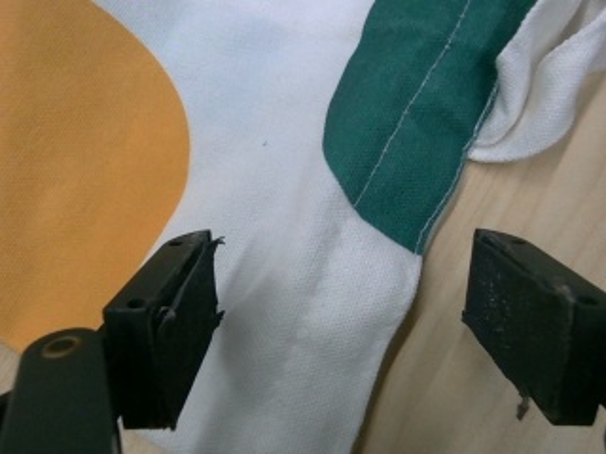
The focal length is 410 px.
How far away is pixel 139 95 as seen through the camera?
135 mm

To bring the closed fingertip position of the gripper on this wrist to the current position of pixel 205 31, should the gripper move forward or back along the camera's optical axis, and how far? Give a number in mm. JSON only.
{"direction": "forward", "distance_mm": 25}

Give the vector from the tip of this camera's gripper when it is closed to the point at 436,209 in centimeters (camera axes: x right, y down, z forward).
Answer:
(2.5, -1.2, 0.2)

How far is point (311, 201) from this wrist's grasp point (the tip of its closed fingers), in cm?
1.7

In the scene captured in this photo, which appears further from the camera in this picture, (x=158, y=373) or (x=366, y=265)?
(x=366, y=265)

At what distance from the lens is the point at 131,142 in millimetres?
132

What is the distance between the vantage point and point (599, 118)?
11.8cm

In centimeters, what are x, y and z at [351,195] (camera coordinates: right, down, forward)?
(1.3, -0.8, 11.1)

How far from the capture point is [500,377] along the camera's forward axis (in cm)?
10.6

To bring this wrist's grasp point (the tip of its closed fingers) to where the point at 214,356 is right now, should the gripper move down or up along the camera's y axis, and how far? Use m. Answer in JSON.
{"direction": "down", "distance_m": 0.026}

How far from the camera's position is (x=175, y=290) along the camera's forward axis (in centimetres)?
7.4

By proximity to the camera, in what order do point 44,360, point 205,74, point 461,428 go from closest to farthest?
point 44,360 → point 461,428 → point 205,74

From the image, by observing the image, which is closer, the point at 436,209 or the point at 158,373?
the point at 158,373

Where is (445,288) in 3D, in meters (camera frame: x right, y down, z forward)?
(0.040, 0.017, 0.114)

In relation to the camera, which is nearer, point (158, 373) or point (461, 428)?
point (158, 373)

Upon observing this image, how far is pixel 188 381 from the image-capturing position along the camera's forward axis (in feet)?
0.25

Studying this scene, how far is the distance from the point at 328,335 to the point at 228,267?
3.5 centimetres

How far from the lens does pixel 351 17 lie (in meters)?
0.13

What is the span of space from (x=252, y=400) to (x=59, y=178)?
9.0cm

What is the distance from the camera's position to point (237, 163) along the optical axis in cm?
12.5

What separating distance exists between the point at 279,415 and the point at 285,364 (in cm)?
1.3

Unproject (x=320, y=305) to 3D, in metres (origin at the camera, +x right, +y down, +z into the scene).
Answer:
(0.005, 0.020, 0.105)

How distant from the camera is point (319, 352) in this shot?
4.10 inches

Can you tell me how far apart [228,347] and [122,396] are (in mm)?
38

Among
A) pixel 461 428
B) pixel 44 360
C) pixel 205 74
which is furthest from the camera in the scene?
pixel 205 74

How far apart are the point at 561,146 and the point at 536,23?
0.04m
